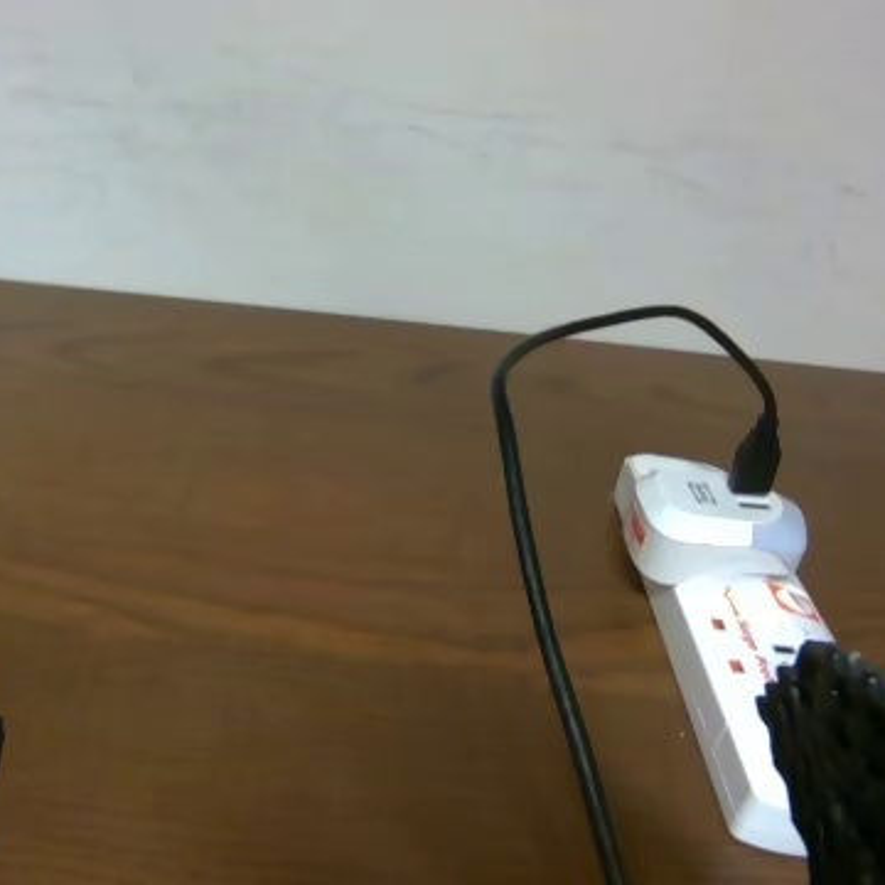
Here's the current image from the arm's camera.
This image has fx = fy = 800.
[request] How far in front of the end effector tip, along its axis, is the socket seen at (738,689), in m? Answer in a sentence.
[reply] The forward offset of the socket seen at (738,689) from the gripper's fingertips along the tool axis is 0.155 m.
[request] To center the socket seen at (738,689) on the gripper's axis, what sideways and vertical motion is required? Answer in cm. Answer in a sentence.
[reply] The sideways and vertical offset from the gripper's axis to the socket seen at (738,689) is 13.7 cm right and 13.2 cm down.
